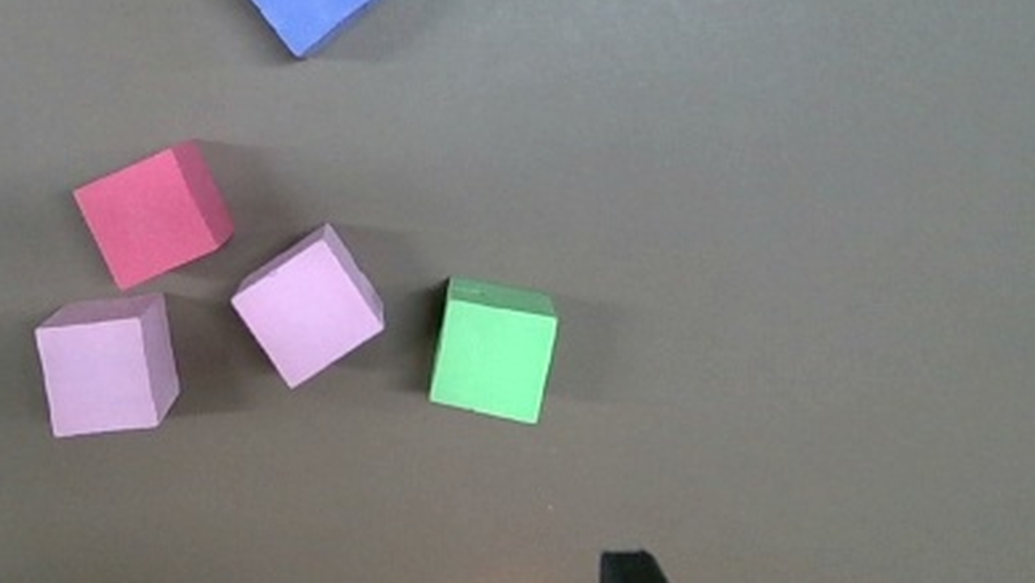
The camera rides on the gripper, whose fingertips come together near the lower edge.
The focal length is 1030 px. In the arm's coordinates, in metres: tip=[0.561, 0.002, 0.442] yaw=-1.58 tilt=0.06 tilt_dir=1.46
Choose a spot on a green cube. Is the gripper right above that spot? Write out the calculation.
Green cube: at (496, 347)
Going straight down, the gripper lands at: (389, 211)
Error right in the picture ~ 0.060 m
Error up in the picture ~ -0.068 m
Picture right, in the arm's axes = (cos(yaw), sin(yaw)) = (cos(-1.58), sin(-1.58)) = (-0.009, -1.000)
Picture up, in the arm's axes = (-sin(yaw), cos(yaw)) = (1.000, -0.009)
Move = error right * picture right + error up * picture up = 0.060 * (-0.009, -1.000) + (-0.068) * (1.000, -0.009) = (-0.069, -0.059) m
Target = tip + move = (0.561, 0.002) + (-0.069, -0.059) = (0.492, -0.057) m
Distance to move = sqrt((-0.069)**2 + (-0.059)**2) = 0.091 m
Lined up (within 0.02 m)? 0.091 >= 0.02, so no
